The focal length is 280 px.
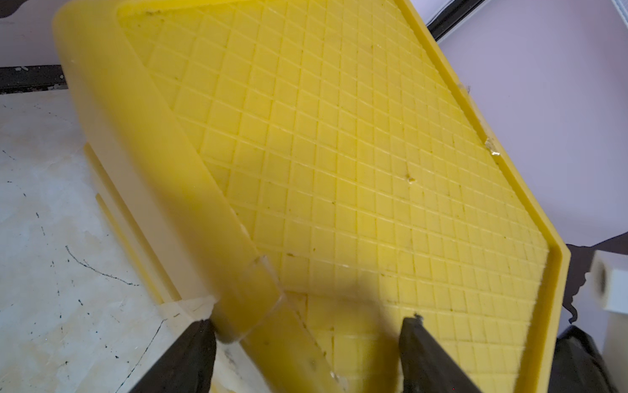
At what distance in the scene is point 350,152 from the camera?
0.366 ft

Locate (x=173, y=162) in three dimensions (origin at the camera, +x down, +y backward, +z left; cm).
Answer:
(-0.8, -7.0, 3.6)

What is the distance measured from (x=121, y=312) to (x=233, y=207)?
0.221m

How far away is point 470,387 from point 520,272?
0.361ft

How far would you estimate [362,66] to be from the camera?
13.7 cm

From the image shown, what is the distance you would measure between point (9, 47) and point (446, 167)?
0.363 metres

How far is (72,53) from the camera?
7.2 cm

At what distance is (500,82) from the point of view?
1.960 feet

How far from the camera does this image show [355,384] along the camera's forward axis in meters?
0.085

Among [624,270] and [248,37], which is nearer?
[248,37]

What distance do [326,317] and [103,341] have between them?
8.96 inches

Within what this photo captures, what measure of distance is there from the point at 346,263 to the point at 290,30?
0.306 feet

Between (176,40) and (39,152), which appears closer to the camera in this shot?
(176,40)

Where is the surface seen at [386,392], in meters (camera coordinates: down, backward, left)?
(0.055, -0.091, -0.022)

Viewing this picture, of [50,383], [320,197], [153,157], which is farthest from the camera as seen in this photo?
[50,383]

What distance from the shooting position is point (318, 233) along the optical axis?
92 mm

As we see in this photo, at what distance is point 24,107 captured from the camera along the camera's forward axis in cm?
22.4

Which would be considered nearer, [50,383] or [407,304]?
[407,304]

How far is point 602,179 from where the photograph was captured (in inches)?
20.89

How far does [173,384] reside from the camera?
7.0cm

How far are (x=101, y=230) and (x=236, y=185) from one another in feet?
0.731

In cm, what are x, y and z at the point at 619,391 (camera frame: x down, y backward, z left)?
(12.5, -21.5, -20.9)

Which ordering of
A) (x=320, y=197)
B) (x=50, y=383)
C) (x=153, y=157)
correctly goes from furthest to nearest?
(x=50, y=383) → (x=320, y=197) → (x=153, y=157)
